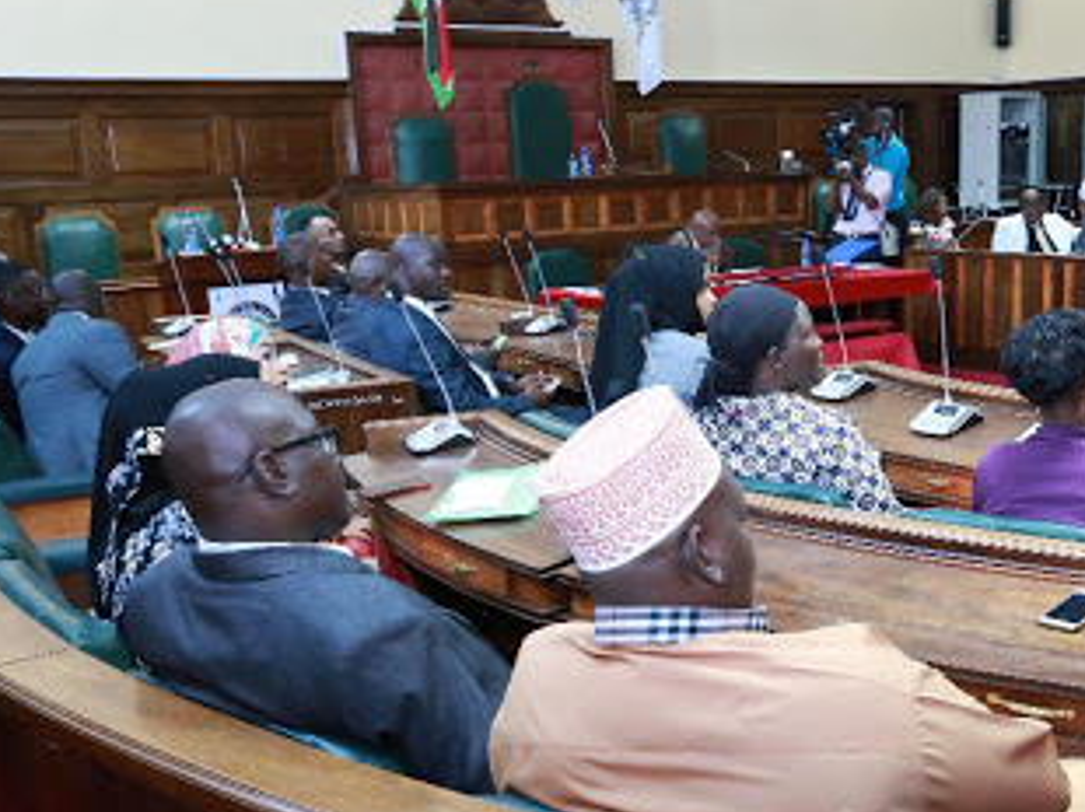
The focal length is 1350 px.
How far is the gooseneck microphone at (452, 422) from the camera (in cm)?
321.5
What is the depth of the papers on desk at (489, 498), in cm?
260.0
